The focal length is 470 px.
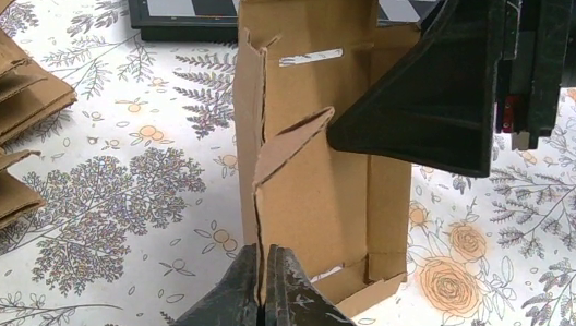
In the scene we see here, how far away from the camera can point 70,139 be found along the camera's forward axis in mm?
304

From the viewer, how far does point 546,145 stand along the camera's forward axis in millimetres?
410

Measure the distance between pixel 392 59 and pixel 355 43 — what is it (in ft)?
0.07

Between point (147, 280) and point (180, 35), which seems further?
point (180, 35)

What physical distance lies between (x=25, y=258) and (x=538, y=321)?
12.10 inches

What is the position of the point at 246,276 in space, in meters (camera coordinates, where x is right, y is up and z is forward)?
(-0.010, -0.027, 0.110)

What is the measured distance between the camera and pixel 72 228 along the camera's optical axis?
0.865ft

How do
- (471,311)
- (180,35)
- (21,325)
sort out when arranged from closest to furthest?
(21,325) → (471,311) → (180,35)

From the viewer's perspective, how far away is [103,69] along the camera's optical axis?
35.3cm

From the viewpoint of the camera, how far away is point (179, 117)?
33.8 cm

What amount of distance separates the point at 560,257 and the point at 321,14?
24.9 centimetres

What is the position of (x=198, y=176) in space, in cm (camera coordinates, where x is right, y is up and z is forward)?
(-5.9, -0.9, 30.7)

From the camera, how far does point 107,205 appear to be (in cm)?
27.9

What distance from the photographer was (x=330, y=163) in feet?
0.82

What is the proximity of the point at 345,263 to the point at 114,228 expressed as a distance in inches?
5.39

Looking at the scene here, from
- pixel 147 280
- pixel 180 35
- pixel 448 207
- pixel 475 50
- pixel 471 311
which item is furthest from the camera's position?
pixel 180 35

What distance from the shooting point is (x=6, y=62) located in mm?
297

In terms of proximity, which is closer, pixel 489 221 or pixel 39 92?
pixel 39 92

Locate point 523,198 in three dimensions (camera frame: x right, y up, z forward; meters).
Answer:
(0.180, -0.028, 0.361)

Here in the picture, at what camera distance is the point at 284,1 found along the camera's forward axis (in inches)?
7.98

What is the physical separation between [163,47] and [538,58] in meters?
0.28

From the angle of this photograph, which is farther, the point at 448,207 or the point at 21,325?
the point at 448,207

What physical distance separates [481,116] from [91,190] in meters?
0.22
